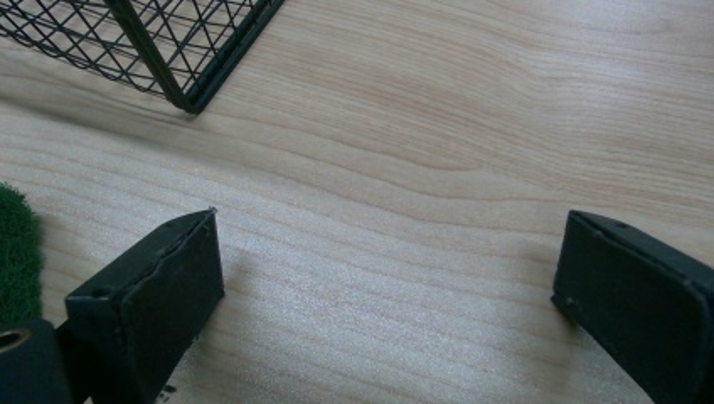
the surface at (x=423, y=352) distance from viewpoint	90 millimeters
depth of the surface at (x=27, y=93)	130 millimeters
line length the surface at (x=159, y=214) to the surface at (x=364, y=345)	70 millimeters
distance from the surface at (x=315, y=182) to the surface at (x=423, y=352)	56 millimeters
